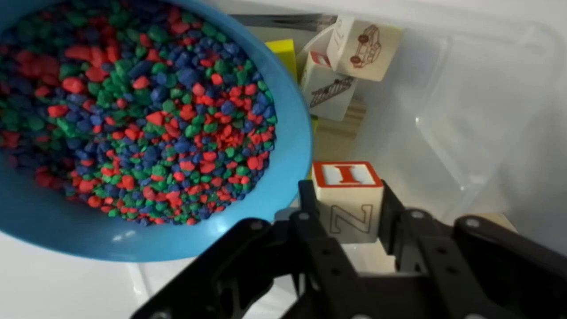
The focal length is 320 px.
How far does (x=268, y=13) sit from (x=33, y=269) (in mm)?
358

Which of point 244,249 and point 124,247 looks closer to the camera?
point 244,249

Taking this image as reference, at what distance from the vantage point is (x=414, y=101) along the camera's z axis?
0.835 ft

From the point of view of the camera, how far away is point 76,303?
15.25 inches

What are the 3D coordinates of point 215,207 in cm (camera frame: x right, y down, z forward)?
(-4.8, 3.2, 22.4)

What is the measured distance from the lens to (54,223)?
19.5 centimetres

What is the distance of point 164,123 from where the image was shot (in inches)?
6.62

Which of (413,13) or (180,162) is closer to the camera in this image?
(180,162)

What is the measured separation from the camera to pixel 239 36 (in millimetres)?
131

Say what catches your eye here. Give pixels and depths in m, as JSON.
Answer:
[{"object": "pale cube", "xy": [350, 217], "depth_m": 0.148}]

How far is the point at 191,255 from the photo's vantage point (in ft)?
0.733

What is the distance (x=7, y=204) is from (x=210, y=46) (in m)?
0.140

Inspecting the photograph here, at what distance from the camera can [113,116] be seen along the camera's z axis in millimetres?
159

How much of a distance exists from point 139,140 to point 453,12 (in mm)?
211

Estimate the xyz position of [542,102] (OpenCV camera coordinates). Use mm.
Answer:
(212, -49, 268)

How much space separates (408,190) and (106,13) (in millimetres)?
284

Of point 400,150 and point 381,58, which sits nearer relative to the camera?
point 381,58

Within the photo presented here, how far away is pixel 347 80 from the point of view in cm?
19.2
